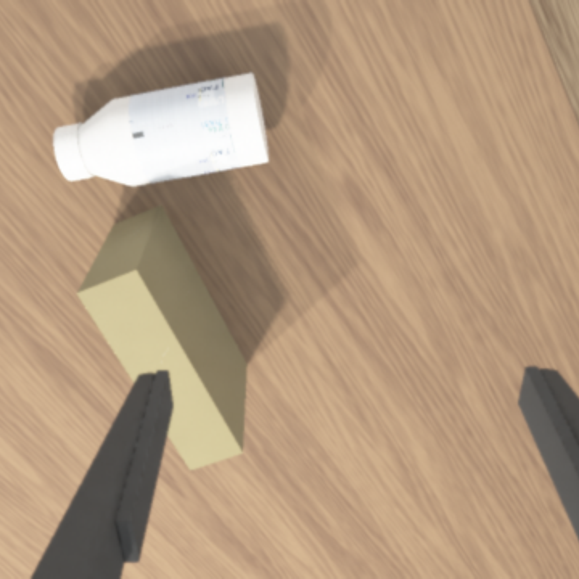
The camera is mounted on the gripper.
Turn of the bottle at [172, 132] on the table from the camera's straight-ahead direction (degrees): 83 deg
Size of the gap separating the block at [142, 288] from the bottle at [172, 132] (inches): 1 inch
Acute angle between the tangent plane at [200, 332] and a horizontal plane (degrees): 90 deg
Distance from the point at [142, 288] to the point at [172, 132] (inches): 3 inches
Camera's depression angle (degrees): 62 deg
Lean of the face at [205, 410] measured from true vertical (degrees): 89 deg
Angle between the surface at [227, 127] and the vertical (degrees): 81 deg
